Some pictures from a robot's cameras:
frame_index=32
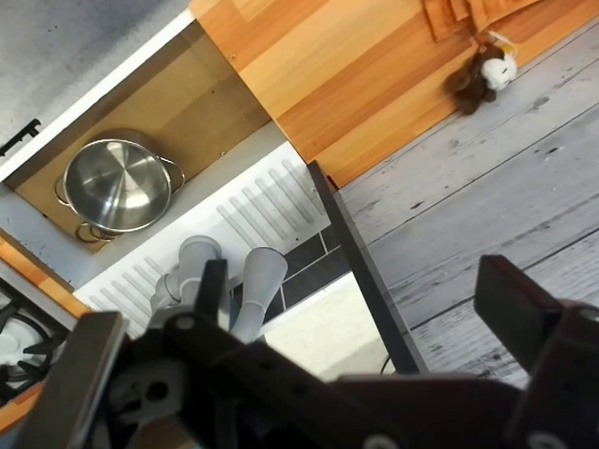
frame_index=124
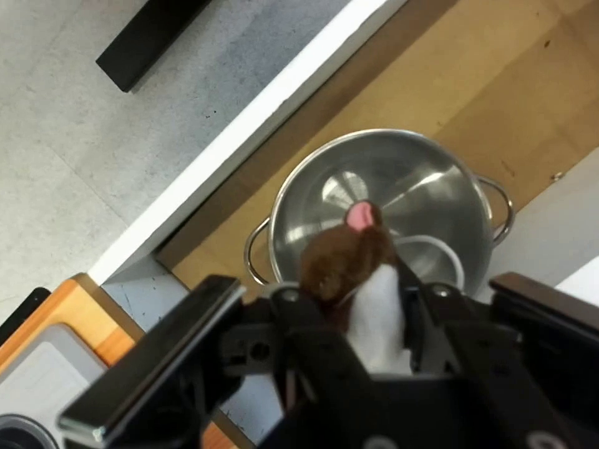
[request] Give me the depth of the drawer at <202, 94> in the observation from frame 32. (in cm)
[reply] 54.5
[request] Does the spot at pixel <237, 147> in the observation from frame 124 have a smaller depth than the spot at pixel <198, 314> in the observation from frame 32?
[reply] no
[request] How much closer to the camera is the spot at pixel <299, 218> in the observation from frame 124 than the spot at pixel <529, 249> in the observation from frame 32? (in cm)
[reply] 4.9
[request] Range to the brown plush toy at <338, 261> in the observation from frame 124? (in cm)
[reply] 14.8
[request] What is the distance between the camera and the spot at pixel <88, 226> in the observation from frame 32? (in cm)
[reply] 60.7
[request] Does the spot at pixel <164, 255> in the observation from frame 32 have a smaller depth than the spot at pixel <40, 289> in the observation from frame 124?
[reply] no
